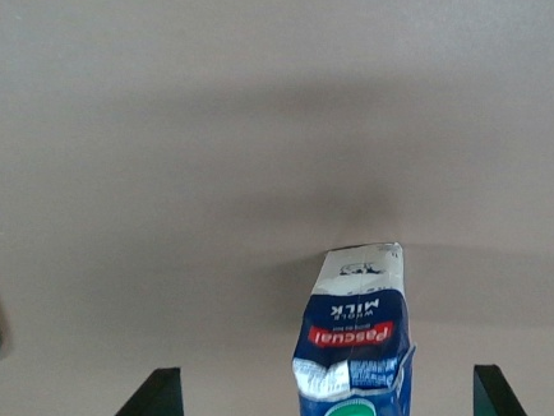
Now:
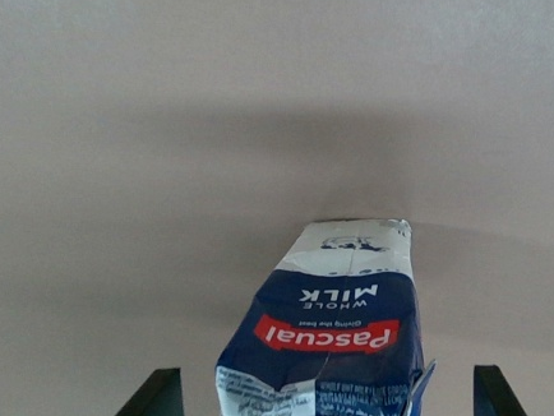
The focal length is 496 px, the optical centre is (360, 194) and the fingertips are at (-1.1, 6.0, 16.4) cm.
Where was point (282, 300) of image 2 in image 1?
[321, 315]
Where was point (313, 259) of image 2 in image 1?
[336, 284]
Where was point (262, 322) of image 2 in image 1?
[311, 330]
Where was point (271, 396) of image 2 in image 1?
[324, 372]
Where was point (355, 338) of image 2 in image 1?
[367, 335]
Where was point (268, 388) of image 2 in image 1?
[322, 368]
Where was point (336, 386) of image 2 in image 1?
[358, 362]
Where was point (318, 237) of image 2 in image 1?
[336, 265]
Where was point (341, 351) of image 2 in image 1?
[359, 344]
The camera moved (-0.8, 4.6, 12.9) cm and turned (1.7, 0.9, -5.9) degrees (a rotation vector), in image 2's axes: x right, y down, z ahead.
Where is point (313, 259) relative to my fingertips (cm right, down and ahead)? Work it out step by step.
Same point in image 1: (336, 284)
Lens distortion: small
Corrected for the turn = (336, 284) rotated by (-1.7, -0.9, 5.9) degrees = (318, 296)
Disparity in y = 296 - 259 = 37 px
Pixels from centre = 296 - 194 = 102 px
Depth = (focal length · move down - pixels from centre · move ahead) / disparity = (496 · 4.6 - 102 · 12.9) / 37 = (2281.6 - 1315.8) / 37 = 965.8 / 37 = 26.1 cm
Right of the camera = (x - centre x) · depth / focal length = (313 - 360) · 26.1 / 496 = -2.5 cm
Down from the camera = (y - centre y) · depth / focal length = (259 - 194) · 26.1 / 496 = 3.4 cm
From the fingertips = (right, down, depth) - fingertips = (-2.5, 3.4, 26.1) - (-1.1, 6.0, 16.4) = (-1.4, -2.6, 9.7) cm
Would closing now pinch that exact spot? no
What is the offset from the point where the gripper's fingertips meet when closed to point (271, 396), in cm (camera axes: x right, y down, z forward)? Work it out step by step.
Same point in image 1: (324, 372)
Lens distortion: small
Corrected for the turn = (324, 372) rotated by (-1.7, -0.9, 5.9) degrees = (297, 384)
Disparity in x = 297 - 271 = 26 px
Pixels from centre = 297 - 360 = -63 px
Depth = (focal length · move right - pixels from centre · move ahead) / disparity = (496 · (-0.8) - (-63) · 12.9) / 26 = (-396.8 - (-812.7)) / 26 = 415.9 / 26 = 16.0 cm
Right of the camera = (x - centre x) · depth / focal length = (271 - 360) · 16.0 / 496 = -2.9 cm
Down from the camera = (y - centre y) · depth / focal length = (396 - 194) · 16.0 / 496 = 6.5 cm
From the fingertips = (right, down, depth) - fingertips = (-2.9, 6.5, 16.0) - (-1.1, 6.0, 16.4) = (-1.8, 0.5, -0.4) cm
Would closing now pinch that exact spot? yes
